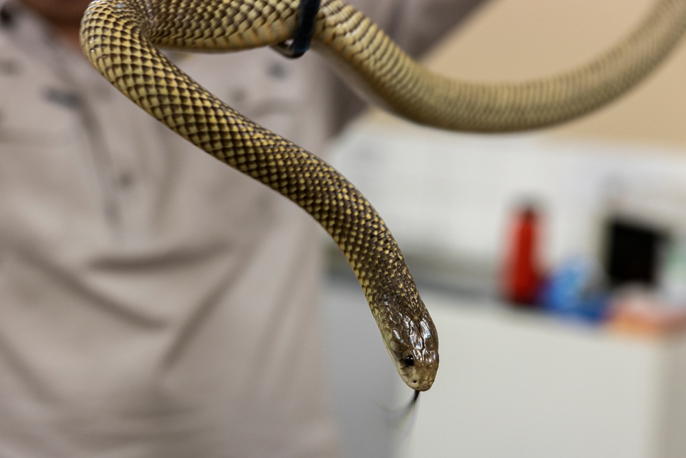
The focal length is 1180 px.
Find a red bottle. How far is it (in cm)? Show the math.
Location: (523, 259)
Edge pixels: (519, 304), (527, 205)
Span in the image = √((527 - 519)² + (304 - 205)²) = 99 px
Real span ≈ 24.0 cm
Depth = focal length × real span / span in the image = 1180 × 24.0 / 99 = 286.1 cm
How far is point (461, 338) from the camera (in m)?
2.811
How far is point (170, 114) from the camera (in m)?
1.366
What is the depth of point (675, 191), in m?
2.926
